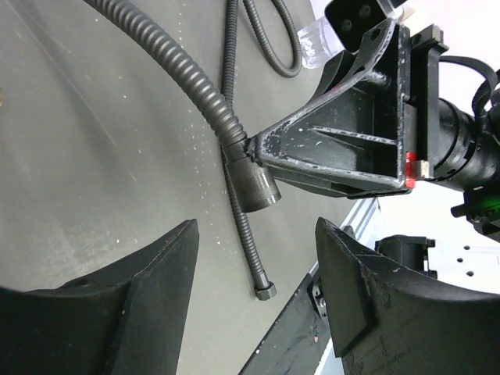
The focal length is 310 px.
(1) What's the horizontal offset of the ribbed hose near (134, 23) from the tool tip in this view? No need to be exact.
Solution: Left: 6 cm
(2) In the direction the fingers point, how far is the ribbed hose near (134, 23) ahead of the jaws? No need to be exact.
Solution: 6 cm
